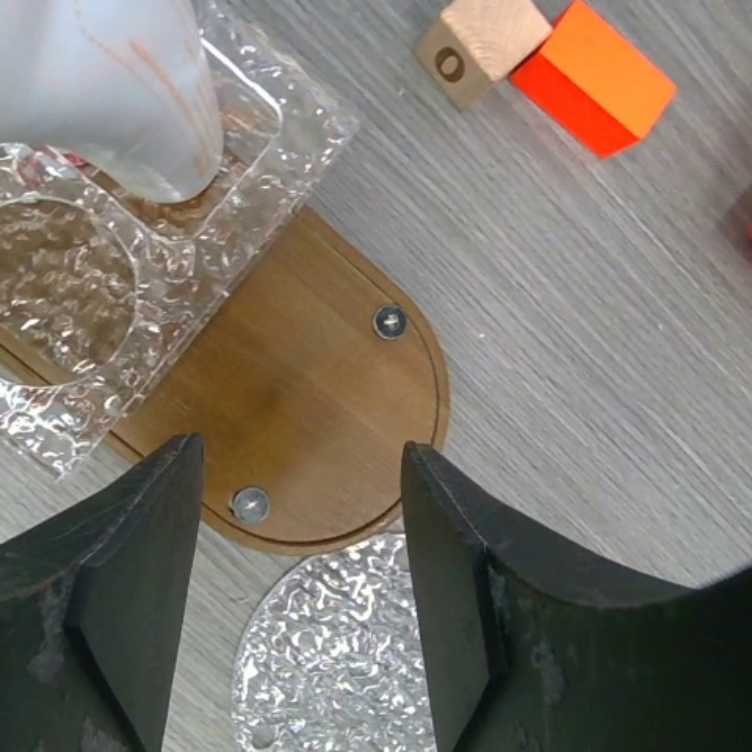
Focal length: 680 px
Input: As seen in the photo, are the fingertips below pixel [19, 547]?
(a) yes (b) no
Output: (b)
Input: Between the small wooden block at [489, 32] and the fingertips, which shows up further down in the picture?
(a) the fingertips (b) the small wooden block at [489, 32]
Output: (a)
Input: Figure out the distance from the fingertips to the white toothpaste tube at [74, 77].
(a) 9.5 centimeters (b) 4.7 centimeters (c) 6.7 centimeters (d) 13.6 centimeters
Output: (a)
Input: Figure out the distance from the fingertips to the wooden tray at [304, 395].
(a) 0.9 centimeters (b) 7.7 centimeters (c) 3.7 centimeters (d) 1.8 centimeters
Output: (b)
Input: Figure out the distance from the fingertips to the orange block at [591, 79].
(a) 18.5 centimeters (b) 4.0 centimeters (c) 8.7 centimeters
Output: (a)
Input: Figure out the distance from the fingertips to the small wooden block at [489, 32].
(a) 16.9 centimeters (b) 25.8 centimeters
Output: (a)
